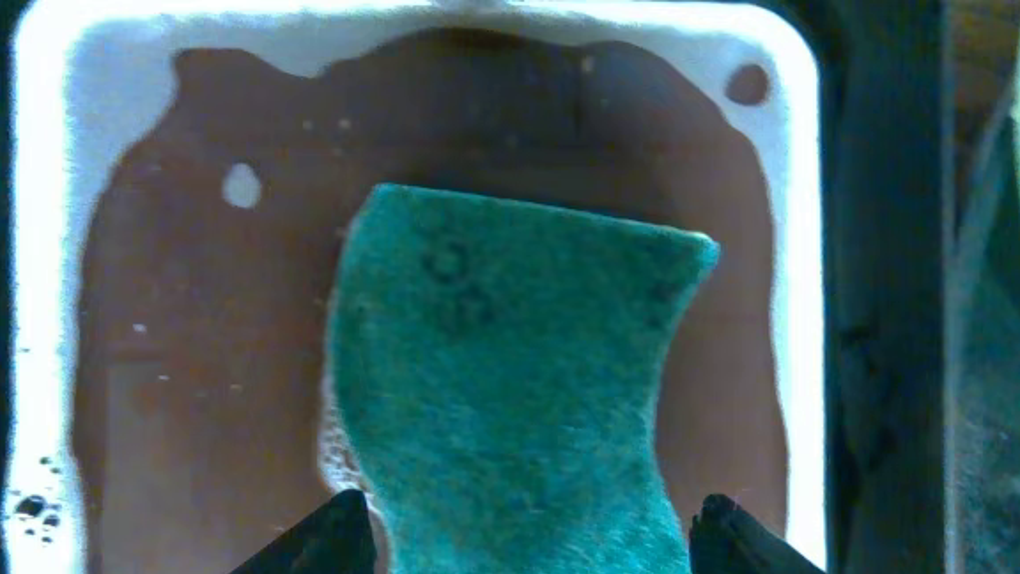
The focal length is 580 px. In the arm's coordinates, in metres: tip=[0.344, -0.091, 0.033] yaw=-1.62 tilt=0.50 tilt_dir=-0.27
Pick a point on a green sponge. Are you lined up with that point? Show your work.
Green sponge: pixel (512, 408)
Going straight down, the gripper lands at: (520, 503)
Gap right in the image ≈ -0.002 m
Gap up in the image ≈ 0.018 m
Image right, in the arm's axes = (cos(yaw), sin(yaw)) = (cos(-1.62), sin(-1.62)) = (-0.049, -0.999)
Image up, in the arm's axes = (-sin(yaw), cos(yaw)) = (0.999, -0.049)
Move = gap right · image right + gap up · image up = -0.002 · (-0.049, -0.999) + 0.018 · (0.999, -0.049) = (0.018, 0.001) m
New position = tip + move = (0.344, -0.091) + (0.018, 0.001) = (0.362, -0.090) m
Length of the move = √(0.018² + 0.001²) = 0.018 m
Lined up (within 0.02 m)? 0.018 < 0.02, so yes
